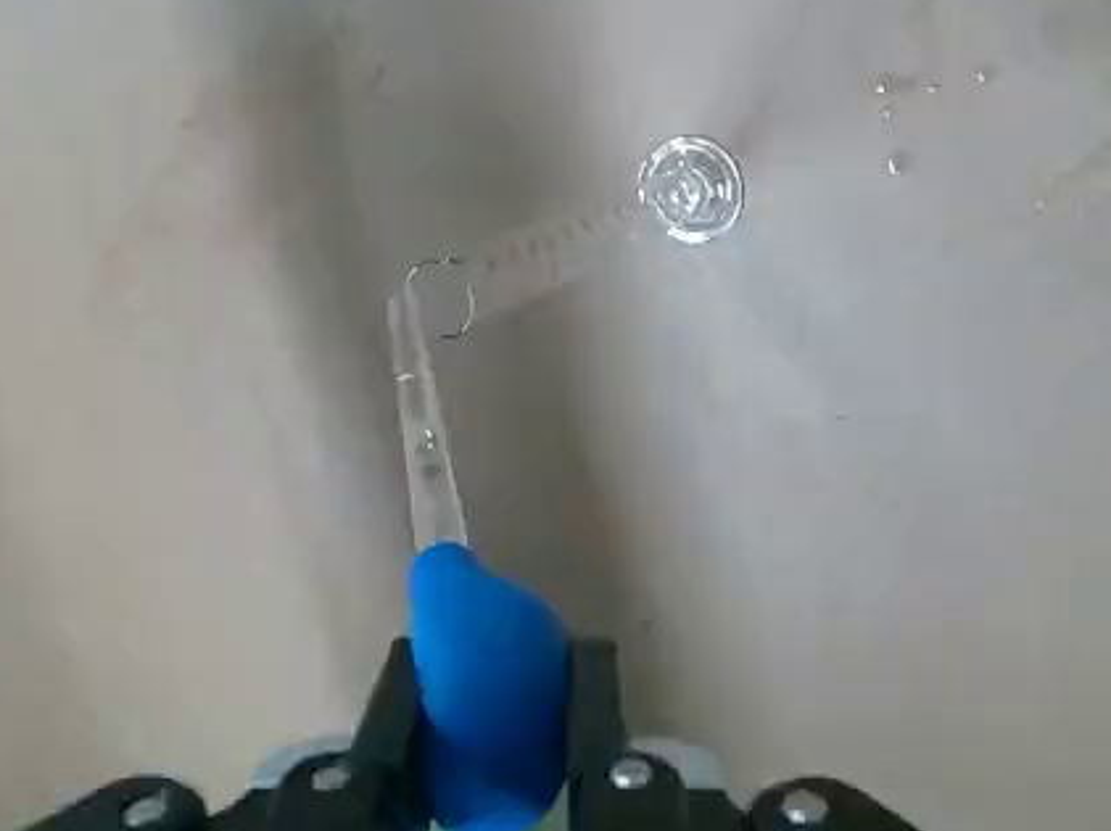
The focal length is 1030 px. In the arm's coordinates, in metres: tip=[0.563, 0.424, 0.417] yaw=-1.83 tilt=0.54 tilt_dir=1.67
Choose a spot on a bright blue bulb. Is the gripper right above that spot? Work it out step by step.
Bright blue bulb: pixel (476, 666)
Going straight down, the gripper lands at: (966, 218)
Offset right in the picture ≈ 0.006 m, ignoring height (the point only appears left of the landing spot because of the viewpoint)
Offset up in the picture ≈ 0.016 m, ignoring height (the point only appears below the landing spot because of the viewpoint)
Picture right, in the arm's axes = (cos(yaw), sin(yaw)) = (cos(-1.83), sin(-1.83)) = (-0.256, -0.967)
Picture up, in the arm's axes = (-sin(yaw), cos(yaw)) = (0.967, -0.256)
Move = offset right × picture right + offset up × picture up = 0.006 × (-0.256, -0.967) + 0.016 × (0.967, -0.256) = (0.014, -0.010) m
Goal = tip + move = (0.563, 0.424) + (0.014, -0.010) = (0.577, 0.414) m
Distance to move = √(0.014² + (-0.010)²) = 0.017 m
Lined up (within 0.02 m)? 0.017 < 0.02, so yes
